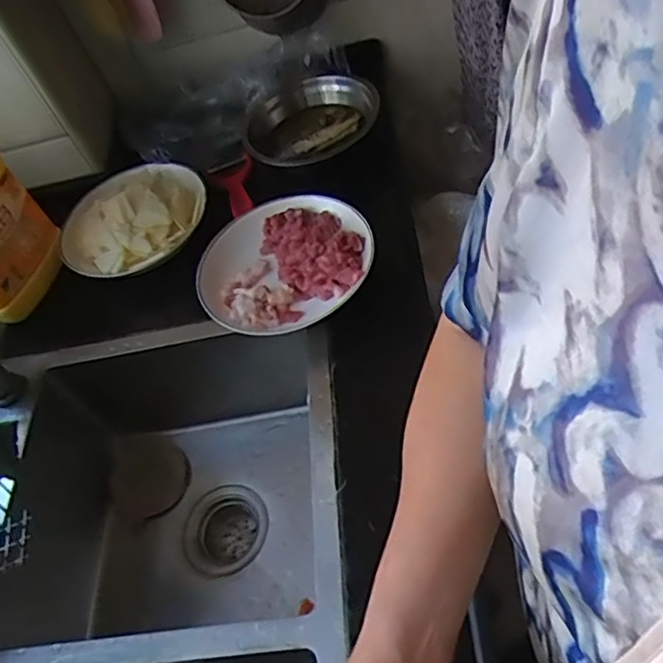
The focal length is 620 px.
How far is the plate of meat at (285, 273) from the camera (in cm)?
68.8
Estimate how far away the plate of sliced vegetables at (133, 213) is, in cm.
79.8
